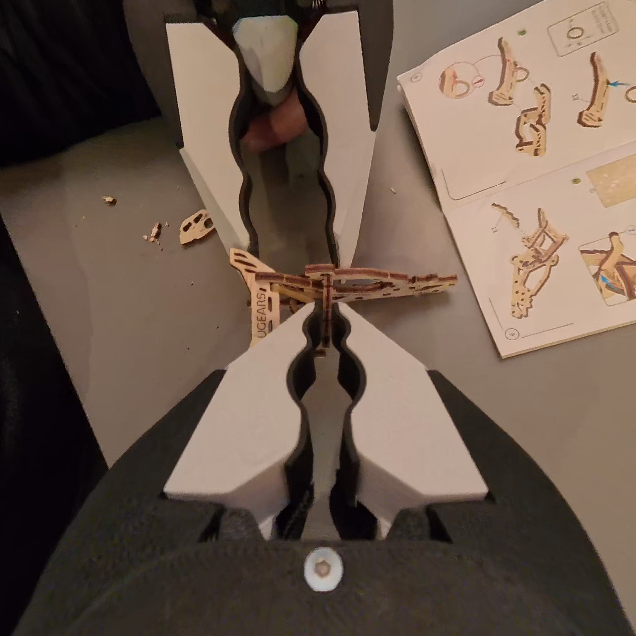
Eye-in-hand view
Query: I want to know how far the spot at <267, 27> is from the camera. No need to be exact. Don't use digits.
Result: One hundred forty-seven millimetres.
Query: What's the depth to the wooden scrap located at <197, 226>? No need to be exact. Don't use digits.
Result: Two hundred thirty-eight millimetres.
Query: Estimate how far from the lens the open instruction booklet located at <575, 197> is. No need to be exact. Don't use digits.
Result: One hundred seventy-two millimetres.
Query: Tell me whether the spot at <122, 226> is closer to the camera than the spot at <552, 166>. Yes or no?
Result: No.
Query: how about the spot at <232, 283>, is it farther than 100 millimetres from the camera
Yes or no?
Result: Yes.
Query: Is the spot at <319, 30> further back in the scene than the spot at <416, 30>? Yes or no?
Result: No.
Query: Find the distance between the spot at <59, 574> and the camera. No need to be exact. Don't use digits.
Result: Fifty millimetres.
